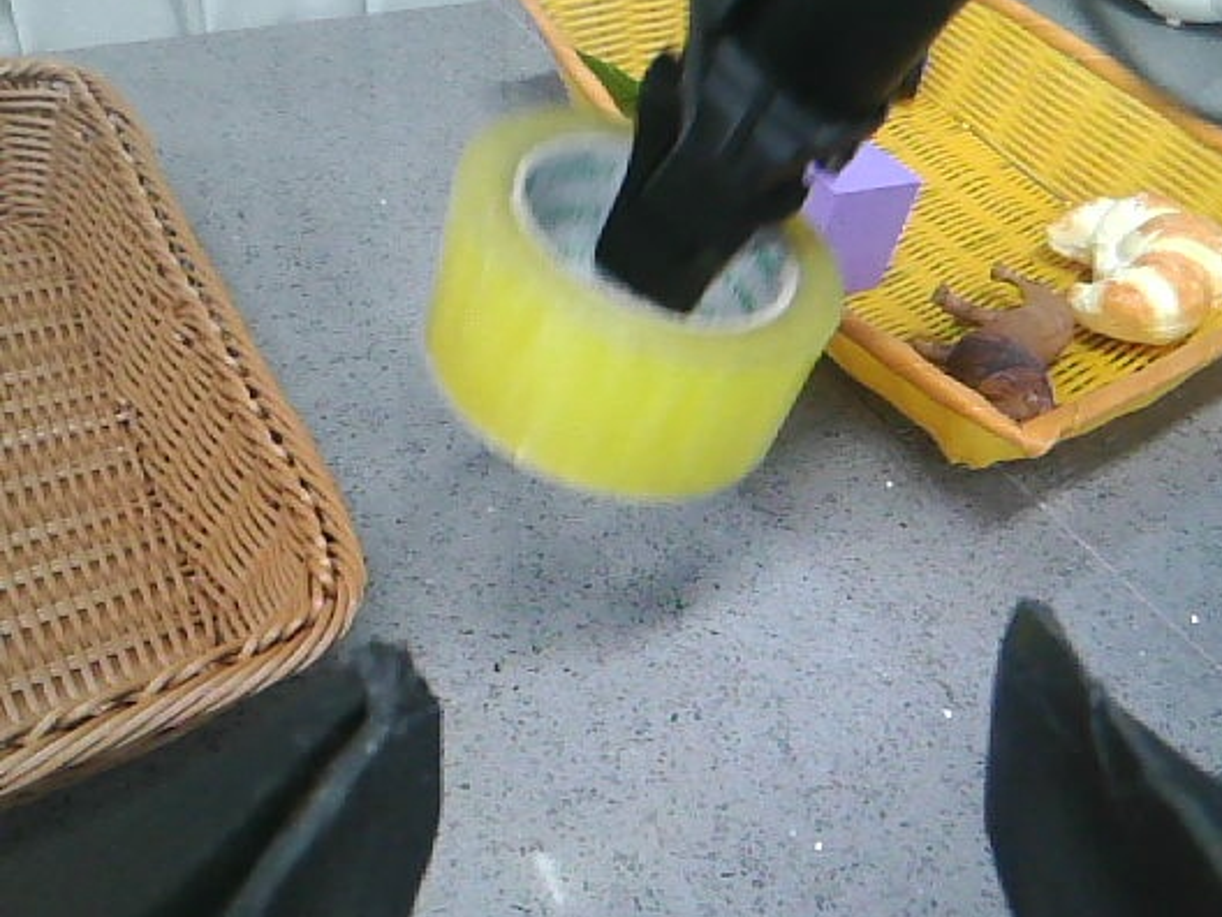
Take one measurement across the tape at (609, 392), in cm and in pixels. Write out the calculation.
Actual span ≈ 10.1 cm
Edge pixels: (445, 228), (788, 411)
Apparent span = sqrt((788 - 445)^2 + (411 - 228)^2) = 389 px
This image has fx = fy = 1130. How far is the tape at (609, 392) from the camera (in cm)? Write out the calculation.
Depth = focal length * actual span / apparent span = 1130 * 10.1 / 389 = 29.3 cm
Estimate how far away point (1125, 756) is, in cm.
8.9
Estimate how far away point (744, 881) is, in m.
0.341
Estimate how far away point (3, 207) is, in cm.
47.9
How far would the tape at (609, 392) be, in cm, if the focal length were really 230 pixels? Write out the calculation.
Depth = focal length * actual span / apparent span = 230 * 10.1 / 389 = 6.0 cm
